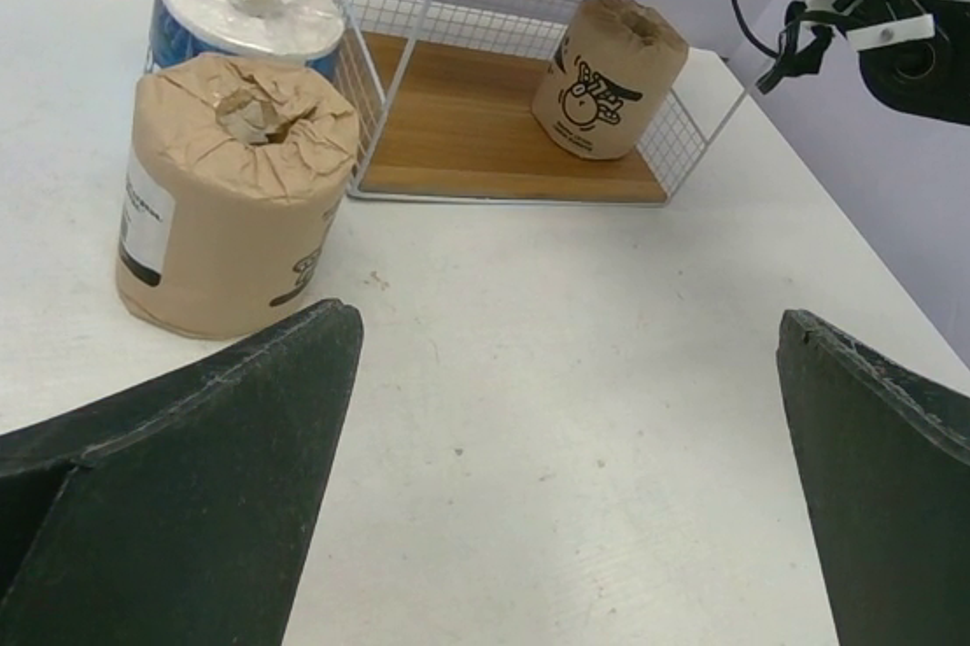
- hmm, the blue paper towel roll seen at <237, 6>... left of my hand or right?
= left
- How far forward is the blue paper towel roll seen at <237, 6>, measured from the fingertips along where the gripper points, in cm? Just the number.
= 30.7
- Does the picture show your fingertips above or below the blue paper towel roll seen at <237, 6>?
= below
